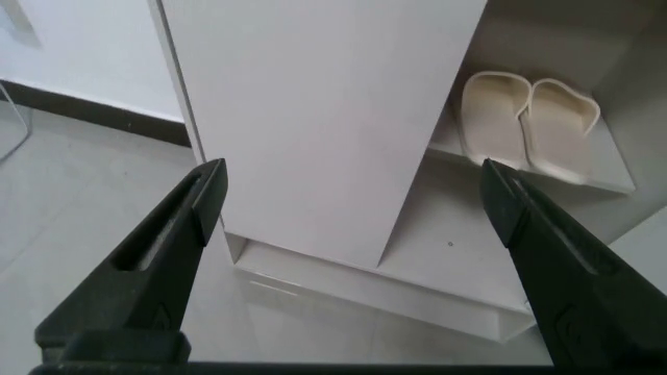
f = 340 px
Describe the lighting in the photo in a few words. Dim, soft indoor light
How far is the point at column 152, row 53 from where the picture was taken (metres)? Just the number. 0.691
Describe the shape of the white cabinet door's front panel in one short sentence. It is a flat panel with four straight sides.
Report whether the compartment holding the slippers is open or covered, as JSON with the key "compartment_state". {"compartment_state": "open"}
